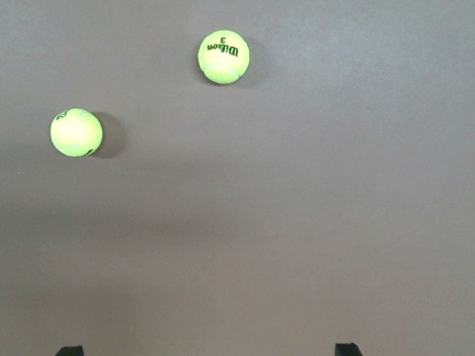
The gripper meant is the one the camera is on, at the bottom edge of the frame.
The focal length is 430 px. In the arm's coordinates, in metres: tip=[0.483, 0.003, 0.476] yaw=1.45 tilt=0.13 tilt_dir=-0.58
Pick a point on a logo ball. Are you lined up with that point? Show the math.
Logo ball: pixel (223, 56)
Spot straight below the gripper: (245, 164)
Offset right in the image ≈ -0.026 m
Offset up in the image ≈ 0.149 m
Image right, in the arm's axes = (cos(yaw), sin(yaw)) = (cos(1.45), sin(1.45)) = (0.121, 0.993)
Image up, in the arm's axes = (-sin(yaw), cos(yaw)) = (-0.993, 0.121)
Move = offset right × image right + offset up × image up = -0.026 × (0.121, 0.993) + 0.149 × (-0.993, 0.121) = (-0.151, -0.008) m
Target = tip + move = (0.483, 0.003) + (-0.151, -0.008) = (0.332, -0.005) m
Length of the move = √((-0.151)² + (-0.008)²) = 0.151 m
Lined up (within 0.02 m)? 0.151 ≥ 0.02, so no
